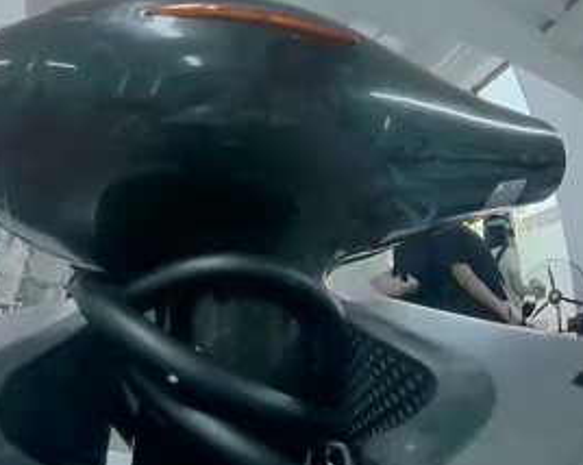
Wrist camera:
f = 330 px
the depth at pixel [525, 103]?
about 165.1 in
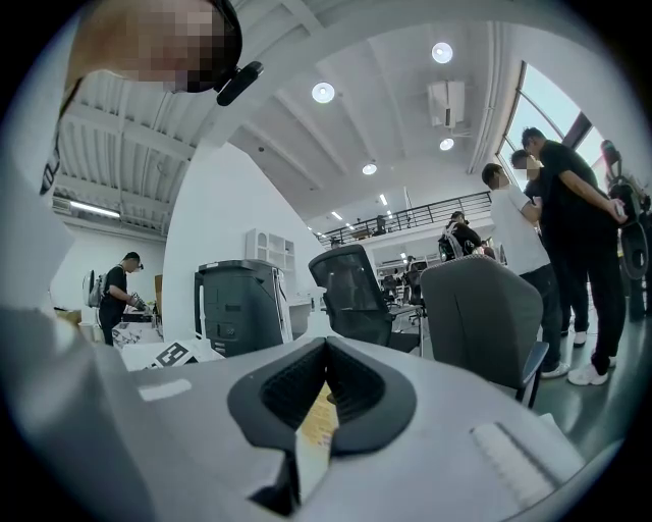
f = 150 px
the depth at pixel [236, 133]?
about 147.5 in
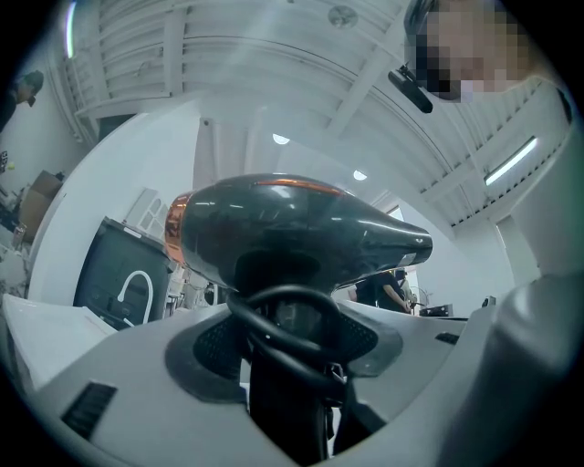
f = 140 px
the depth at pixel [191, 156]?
about 92.9 in
